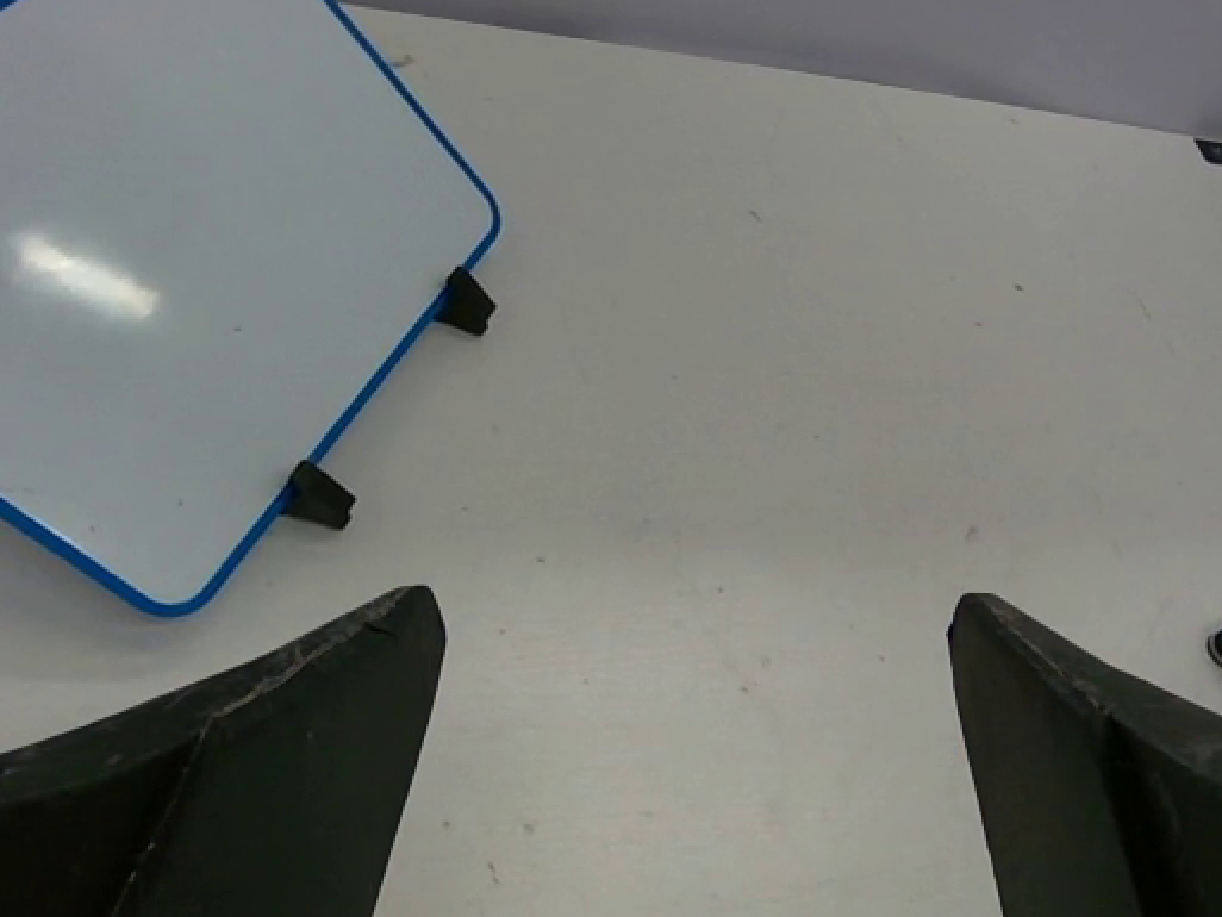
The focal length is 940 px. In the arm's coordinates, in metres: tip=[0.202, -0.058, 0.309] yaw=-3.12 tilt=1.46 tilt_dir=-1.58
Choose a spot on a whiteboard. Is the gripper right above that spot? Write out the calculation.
Whiteboard: at (196, 260)
Going straight down, the gripper lands at: (504, 914)
Error right in the image ~ -0.179 m
Error up in the image ~ 0.249 m
Image right, in the arm's axes = (cos(yaw), sin(yaw)) = (cos(-3.12), sin(-3.12)) = (-1.000, -0.022)
Image up, in the arm's axes = (-sin(yaw), cos(yaw)) = (0.022, -1.000)
Move = error right * image right + error up * image up = -0.179 * (-1.000, -0.022) + 0.249 * (0.022, -1.000) = (0.184, -0.245) m
New position = tip + move = (0.202, -0.058) + (0.184, -0.245) = (0.386, -0.303) m
Length of the move = sqrt(0.184**2 + (-0.245)**2) = 0.306 m
Lined up (within 0.02 m)? 0.306 >= 0.02, so no
